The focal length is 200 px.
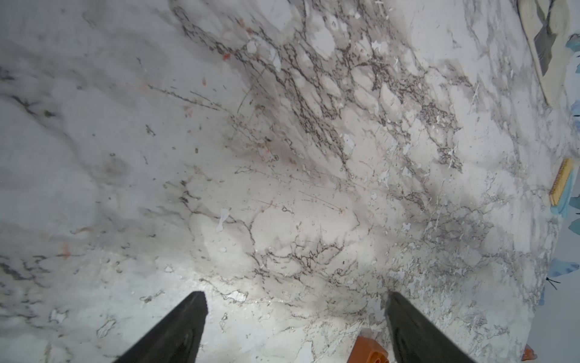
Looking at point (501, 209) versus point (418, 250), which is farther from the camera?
point (501, 209)

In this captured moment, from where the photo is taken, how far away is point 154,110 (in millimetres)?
118

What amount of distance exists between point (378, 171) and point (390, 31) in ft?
0.405

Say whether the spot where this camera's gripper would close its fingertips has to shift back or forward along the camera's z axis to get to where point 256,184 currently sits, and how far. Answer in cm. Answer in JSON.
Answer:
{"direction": "forward", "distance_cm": 5.5}

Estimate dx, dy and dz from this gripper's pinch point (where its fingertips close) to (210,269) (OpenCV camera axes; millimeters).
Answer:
(-57, 5, 47)

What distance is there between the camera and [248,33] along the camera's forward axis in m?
0.136

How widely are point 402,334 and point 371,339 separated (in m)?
0.188

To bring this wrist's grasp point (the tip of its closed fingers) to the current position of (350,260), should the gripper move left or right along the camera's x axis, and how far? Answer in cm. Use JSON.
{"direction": "right", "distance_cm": 5.7}

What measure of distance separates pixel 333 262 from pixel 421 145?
158 mm

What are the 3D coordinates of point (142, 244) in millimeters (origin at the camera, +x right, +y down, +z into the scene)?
(-90, 33, 122)

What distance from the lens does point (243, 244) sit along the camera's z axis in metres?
0.150

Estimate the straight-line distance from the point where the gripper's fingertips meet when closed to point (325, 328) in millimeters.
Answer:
131

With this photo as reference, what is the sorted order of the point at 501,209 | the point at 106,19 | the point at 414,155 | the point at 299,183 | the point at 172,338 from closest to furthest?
the point at 172,338, the point at 106,19, the point at 299,183, the point at 414,155, the point at 501,209

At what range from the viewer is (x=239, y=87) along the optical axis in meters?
0.137

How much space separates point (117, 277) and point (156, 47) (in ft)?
0.413

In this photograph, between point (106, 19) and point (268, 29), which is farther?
point (268, 29)

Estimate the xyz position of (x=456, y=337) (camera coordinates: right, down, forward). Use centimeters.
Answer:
(25.9, 22.5, 32.1)

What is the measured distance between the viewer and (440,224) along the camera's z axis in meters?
0.265

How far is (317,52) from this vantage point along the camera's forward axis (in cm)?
16.0

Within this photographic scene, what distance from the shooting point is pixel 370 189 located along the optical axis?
20.3 cm

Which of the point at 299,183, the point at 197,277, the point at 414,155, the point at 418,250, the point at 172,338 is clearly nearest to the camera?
the point at 172,338

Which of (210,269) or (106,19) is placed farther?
(210,269)

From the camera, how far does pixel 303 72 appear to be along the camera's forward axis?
0.515 feet

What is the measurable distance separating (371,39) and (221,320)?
25.0 centimetres

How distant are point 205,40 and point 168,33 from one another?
2.0cm

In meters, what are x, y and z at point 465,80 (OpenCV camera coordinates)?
(0.217, -0.124, 0.256)

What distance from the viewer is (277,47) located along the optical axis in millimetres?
146
